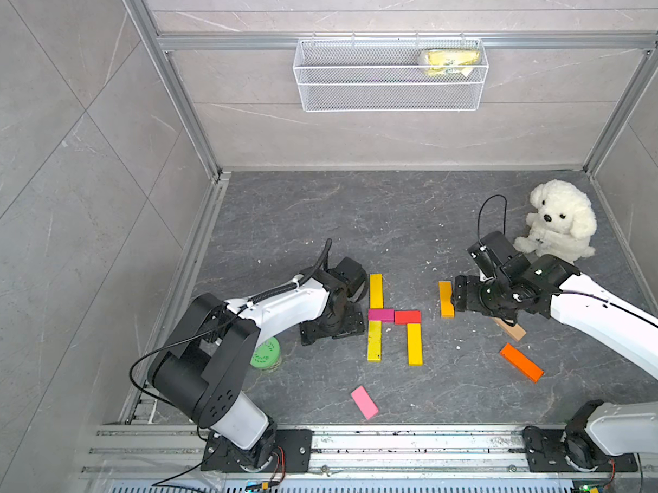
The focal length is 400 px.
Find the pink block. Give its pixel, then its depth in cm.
(359, 395), 80.9 cm
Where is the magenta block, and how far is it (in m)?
(387, 313), 0.926 m
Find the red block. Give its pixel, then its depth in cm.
(402, 317), 91.9 cm
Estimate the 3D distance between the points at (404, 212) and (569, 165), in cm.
57.2
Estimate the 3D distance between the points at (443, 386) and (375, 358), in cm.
15.2
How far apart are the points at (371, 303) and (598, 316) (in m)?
0.53
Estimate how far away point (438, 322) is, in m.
0.92
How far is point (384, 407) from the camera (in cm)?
80.7
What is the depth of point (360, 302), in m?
0.95
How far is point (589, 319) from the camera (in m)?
0.52
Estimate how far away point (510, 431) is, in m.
0.78
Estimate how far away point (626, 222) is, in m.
1.12
